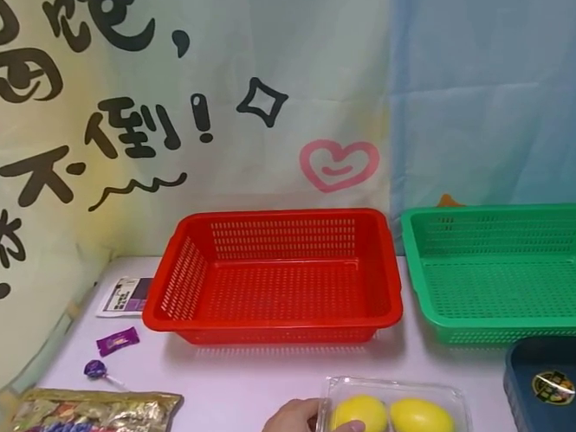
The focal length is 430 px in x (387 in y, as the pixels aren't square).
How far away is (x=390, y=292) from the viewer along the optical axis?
55.7cm

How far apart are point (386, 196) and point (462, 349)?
0.929 feet

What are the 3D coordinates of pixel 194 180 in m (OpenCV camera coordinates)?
(-0.147, -0.061, 0.690)

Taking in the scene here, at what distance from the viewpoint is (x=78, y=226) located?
68.4 centimetres

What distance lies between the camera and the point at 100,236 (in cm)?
74.7

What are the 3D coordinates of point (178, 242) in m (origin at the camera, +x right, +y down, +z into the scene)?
(-0.171, 0.047, 0.680)

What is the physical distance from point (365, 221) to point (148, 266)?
0.40 meters

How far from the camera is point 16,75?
507 mm

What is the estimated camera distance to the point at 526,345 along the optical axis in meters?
0.58

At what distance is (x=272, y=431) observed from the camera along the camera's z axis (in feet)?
1.40

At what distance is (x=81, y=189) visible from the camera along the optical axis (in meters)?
0.66

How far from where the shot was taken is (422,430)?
459 millimetres

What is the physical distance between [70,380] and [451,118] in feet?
2.18

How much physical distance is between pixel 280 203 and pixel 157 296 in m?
0.27

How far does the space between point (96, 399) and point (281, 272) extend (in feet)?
1.15

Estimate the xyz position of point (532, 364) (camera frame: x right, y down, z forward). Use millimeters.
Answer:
(334, 225, 551)

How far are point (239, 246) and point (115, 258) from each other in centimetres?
24.7

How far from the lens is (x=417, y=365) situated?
582mm
